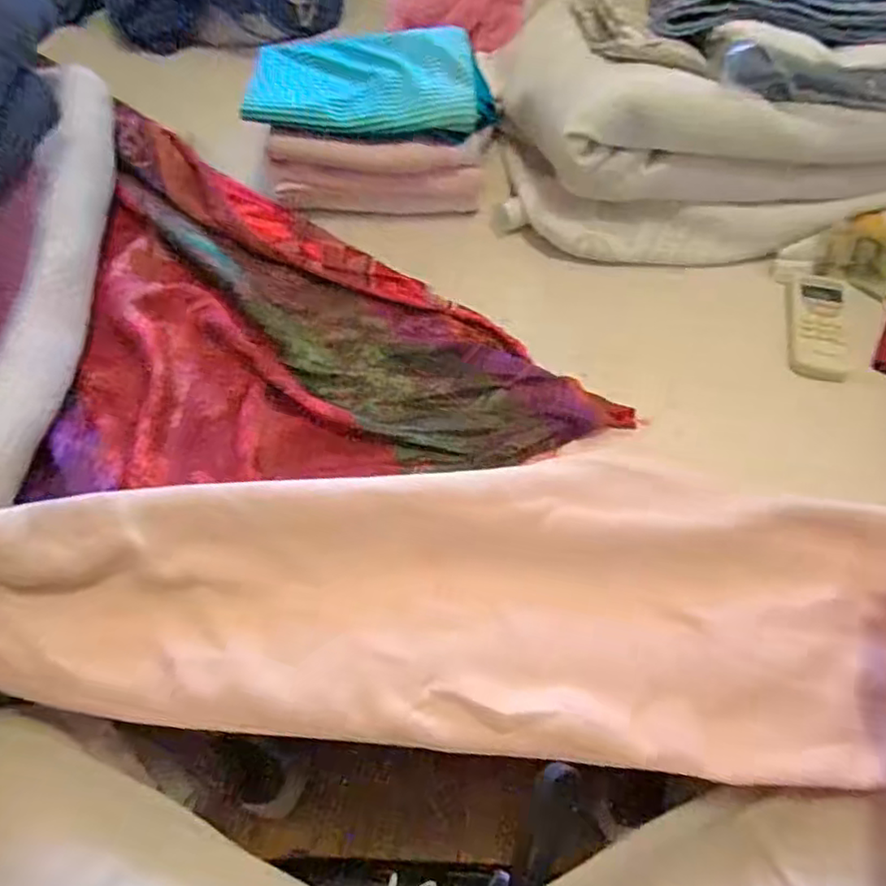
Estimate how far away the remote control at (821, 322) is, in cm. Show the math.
Edge pixels: (815, 275), (818, 380)
Actual span across the view ≈ 10.6 cm
Apparent span = √((818 - 815)² + (380 - 275)²) = 105 px
Focal length ≈ 640 px
Depth = focal length · actual span / apparent span = 640 · 10.6 / 105 = 64.6 cm
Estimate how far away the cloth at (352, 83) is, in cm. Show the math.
Edge pixels: (243, 98), (492, 93)
Actual span across the view ≈ 26.0 cm
Apparent span = √((492 - 243)² + (98 - 93)²) = 249 px
Depth = focal length · actual span / apparent span = 640 · 26.0 / 249 = 66.8 cm
